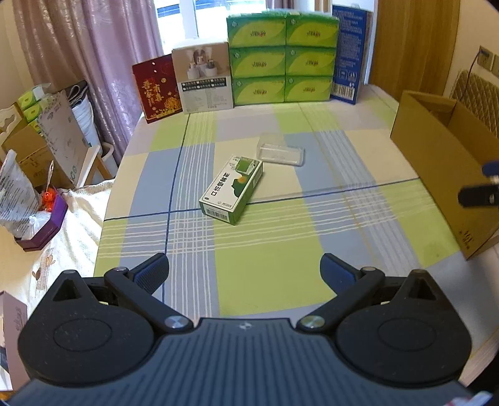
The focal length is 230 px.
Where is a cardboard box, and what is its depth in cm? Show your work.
Pixel: (224, 200)
Endpoints: (215, 178), (250, 196)
Size in pixels = √((250 − 215)² + (196 − 178)²) = 39 px
True size ≈ 6.1 cm
Distance from the camera = focal length × true size / size in pixels = 230 × 6.1 / 39 = 36.0 cm
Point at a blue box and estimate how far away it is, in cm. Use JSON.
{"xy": [352, 50], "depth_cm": 45.7}
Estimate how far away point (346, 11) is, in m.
0.388
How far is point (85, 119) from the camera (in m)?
1.085
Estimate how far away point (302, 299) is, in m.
0.259
